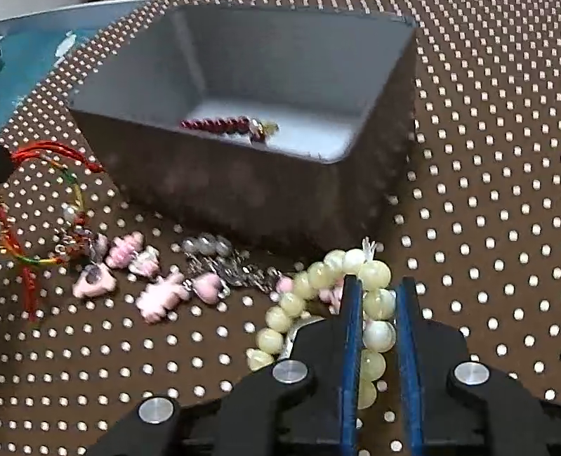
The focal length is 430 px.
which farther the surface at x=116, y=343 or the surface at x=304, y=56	the surface at x=304, y=56
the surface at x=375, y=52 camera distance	19cm
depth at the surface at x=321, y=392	8cm
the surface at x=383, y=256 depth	18cm
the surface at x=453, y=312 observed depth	16cm
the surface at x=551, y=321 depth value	15cm
